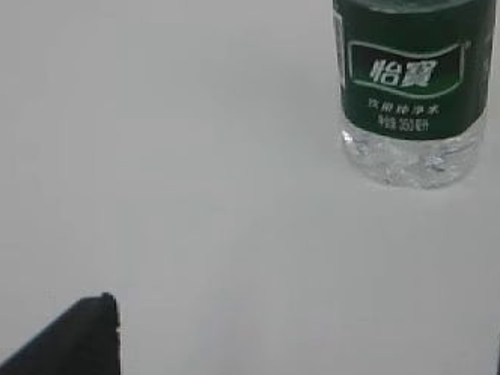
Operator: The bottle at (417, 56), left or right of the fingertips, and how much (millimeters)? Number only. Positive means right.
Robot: 42
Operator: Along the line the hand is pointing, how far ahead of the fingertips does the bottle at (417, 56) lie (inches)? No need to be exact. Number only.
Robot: 6
